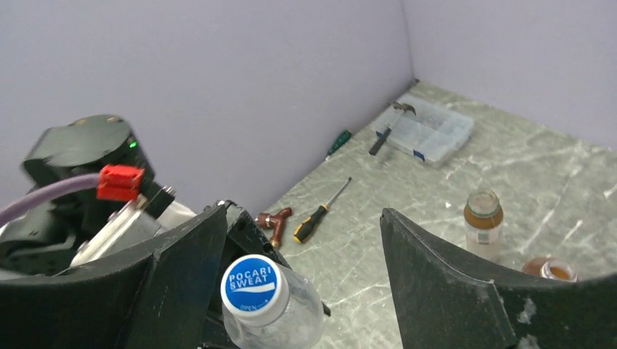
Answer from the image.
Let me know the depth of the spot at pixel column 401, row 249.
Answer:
Its depth is about 11.2 centimetres.
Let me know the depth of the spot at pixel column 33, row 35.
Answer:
Its depth is about 45.6 centimetres.
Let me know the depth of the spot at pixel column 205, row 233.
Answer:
Its depth is about 12.2 centimetres.
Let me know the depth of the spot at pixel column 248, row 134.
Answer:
Its depth is about 72.1 centimetres.
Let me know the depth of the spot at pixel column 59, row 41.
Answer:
Its depth is about 47.3 centimetres.
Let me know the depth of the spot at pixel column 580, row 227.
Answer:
Its depth is about 51.5 centimetres.
